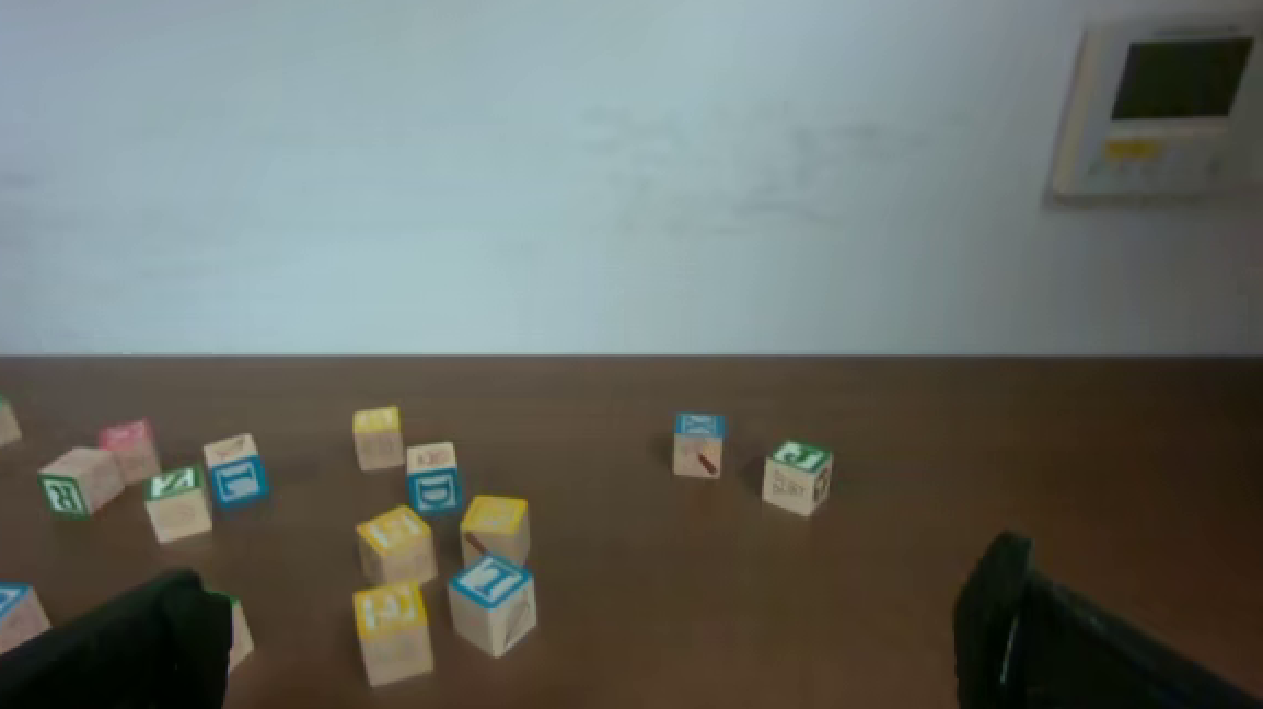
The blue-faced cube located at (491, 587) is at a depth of 33.5 cm.
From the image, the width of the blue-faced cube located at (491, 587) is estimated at 4.6 cm.
